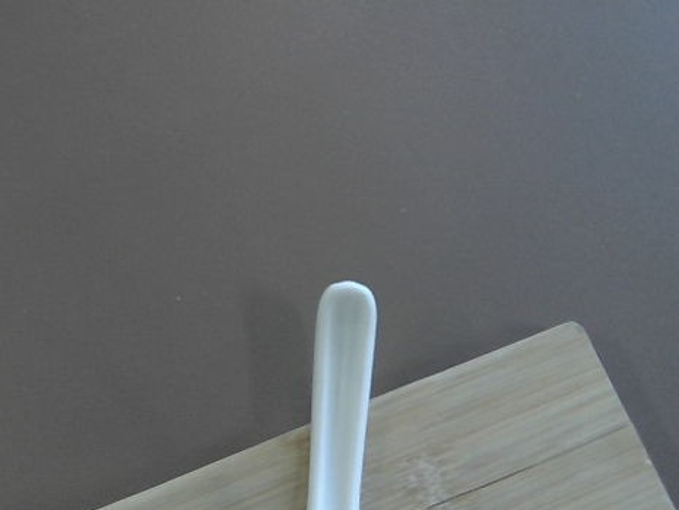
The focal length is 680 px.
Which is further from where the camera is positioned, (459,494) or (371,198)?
(371,198)

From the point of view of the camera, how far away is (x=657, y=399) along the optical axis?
0.708 ft

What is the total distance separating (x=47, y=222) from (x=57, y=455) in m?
0.076

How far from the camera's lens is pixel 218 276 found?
220mm

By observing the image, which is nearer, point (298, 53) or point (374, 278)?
point (374, 278)

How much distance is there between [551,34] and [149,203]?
154mm

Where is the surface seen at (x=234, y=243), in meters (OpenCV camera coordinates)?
(-0.035, -0.004, 0.223)

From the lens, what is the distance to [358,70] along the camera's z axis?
0.243 metres

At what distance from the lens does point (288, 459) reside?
18.9 cm

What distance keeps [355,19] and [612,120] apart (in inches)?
3.80

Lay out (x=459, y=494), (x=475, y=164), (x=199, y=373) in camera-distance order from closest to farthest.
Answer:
(x=459, y=494) → (x=199, y=373) → (x=475, y=164)

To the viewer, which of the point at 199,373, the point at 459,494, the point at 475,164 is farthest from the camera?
the point at 475,164

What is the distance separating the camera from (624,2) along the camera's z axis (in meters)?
0.255

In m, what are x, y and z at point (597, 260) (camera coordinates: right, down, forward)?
(0.084, 0.002, 0.228)

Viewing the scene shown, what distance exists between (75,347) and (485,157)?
15.0 centimetres

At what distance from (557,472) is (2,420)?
166mm

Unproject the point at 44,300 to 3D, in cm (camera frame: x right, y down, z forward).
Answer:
(-9.6, 1.5, 21.4)

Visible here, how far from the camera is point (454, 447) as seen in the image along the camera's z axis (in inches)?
7.61

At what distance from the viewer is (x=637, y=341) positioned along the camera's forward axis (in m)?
0.221

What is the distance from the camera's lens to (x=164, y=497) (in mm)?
185

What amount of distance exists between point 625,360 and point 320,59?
143mm

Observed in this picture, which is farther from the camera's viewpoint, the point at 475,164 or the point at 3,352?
the point at 475,164

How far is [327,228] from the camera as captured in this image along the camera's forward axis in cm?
22.6
